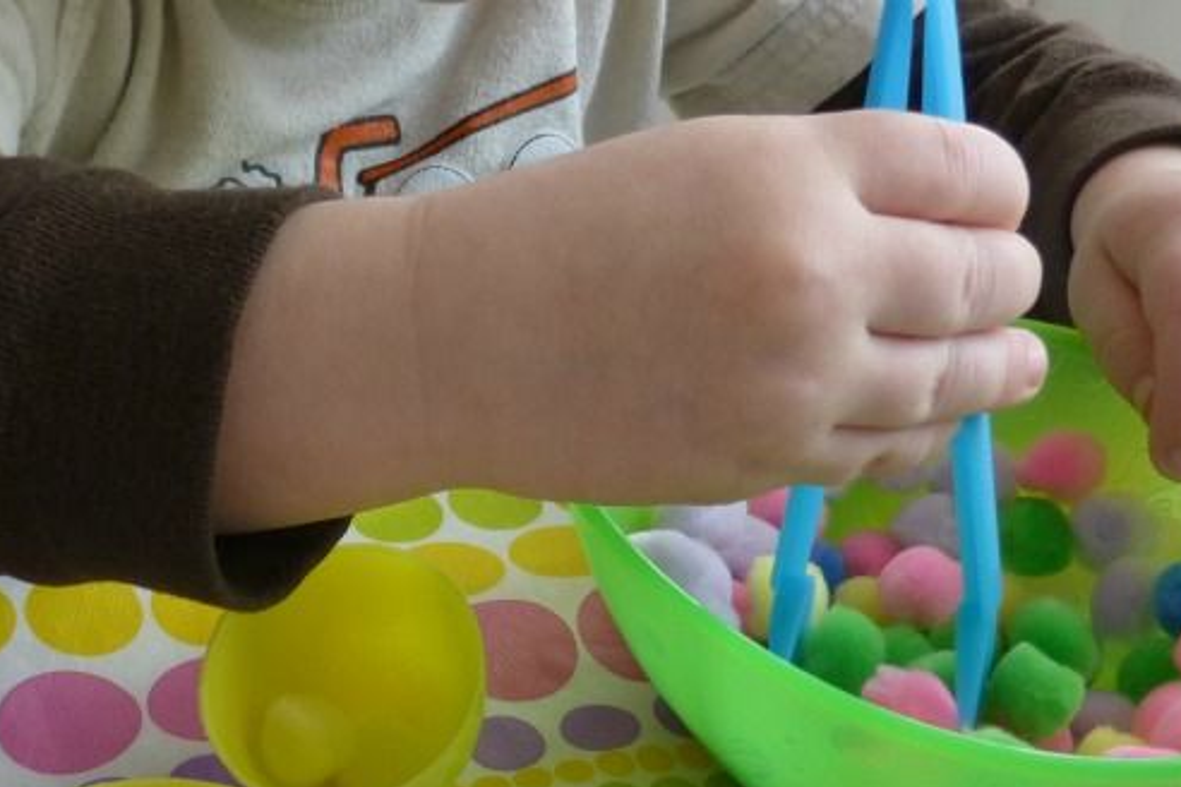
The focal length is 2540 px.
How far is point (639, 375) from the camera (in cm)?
30.6
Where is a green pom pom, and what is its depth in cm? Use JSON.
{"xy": [1033, 692], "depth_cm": 36.0}
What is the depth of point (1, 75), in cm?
38.2
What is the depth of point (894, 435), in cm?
32.4
